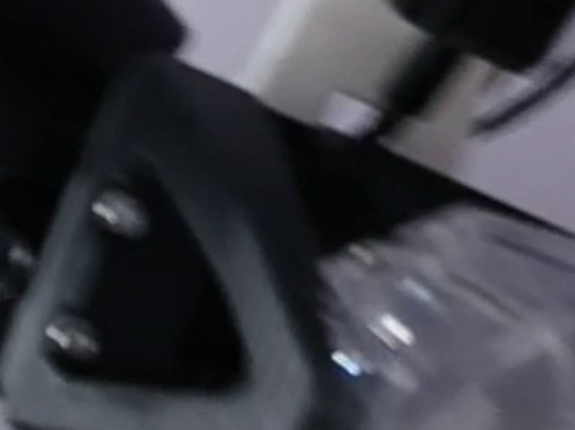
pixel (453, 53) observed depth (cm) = 22
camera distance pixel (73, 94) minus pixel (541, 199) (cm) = -50
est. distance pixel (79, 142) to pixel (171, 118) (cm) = 10
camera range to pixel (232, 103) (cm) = 17
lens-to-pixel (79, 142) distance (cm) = 26
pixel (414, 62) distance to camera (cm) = 22
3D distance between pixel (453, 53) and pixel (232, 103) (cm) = 6
